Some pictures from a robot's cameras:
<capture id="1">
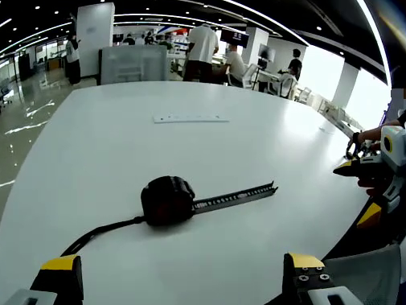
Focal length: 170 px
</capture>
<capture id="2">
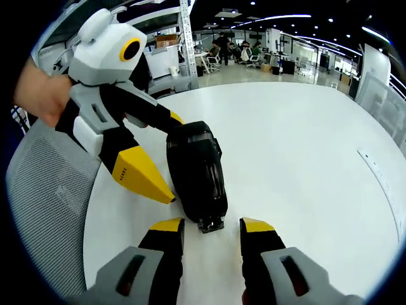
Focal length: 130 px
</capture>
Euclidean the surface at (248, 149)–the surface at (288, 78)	4.28 meters.
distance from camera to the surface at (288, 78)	2.98 meters.
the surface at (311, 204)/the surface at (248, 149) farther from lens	The surface at (248, 149).
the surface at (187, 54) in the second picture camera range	0.69 meters.
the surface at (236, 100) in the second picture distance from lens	0.34 meters.
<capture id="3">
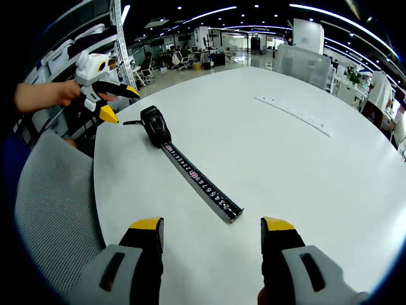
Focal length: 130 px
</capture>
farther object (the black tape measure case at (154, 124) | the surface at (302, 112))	The surface at (302, 112).
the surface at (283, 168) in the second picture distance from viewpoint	0.17 meters.
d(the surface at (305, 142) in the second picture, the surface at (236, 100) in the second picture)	0.21 meters.
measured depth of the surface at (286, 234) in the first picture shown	0.29 meters.
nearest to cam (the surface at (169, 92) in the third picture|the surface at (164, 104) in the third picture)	The surface at (164, 104) in the third picture.
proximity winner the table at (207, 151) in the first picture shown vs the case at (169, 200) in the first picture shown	The case.
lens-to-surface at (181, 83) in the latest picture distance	0.64 meters.
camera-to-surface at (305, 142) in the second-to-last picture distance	0.20 meters.
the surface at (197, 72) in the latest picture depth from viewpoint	3.65 meters.
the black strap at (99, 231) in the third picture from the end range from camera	0.23 meters.
